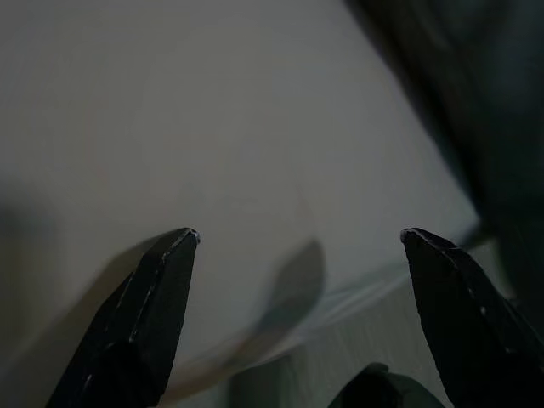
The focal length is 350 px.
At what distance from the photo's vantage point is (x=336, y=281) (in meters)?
0.14

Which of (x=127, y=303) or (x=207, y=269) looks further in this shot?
(x=207, y=269)

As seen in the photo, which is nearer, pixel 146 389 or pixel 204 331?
pixel 146 389

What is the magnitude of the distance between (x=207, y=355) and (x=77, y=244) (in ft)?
0.17

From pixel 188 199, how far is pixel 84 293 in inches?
1.58

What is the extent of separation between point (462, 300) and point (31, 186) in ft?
0.36

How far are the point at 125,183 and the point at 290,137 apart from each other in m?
0.07

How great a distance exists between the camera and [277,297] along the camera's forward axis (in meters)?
0.13

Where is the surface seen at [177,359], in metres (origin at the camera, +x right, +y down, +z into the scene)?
(-0.030, 0.048, 0.105)

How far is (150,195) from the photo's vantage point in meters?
0.11

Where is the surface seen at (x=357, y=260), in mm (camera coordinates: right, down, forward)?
(34, 24, 144)

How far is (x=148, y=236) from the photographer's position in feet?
0.34

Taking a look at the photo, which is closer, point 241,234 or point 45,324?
point 45,324

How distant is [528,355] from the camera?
2.49 inches

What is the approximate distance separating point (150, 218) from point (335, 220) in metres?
0.07

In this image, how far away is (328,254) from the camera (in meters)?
0.14

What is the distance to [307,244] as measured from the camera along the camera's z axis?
0.13m

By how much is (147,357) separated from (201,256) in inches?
1.68

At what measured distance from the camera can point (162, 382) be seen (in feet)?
0.25

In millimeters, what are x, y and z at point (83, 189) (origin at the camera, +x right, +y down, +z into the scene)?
(-54, -4, 97)

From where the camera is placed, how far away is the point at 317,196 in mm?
140
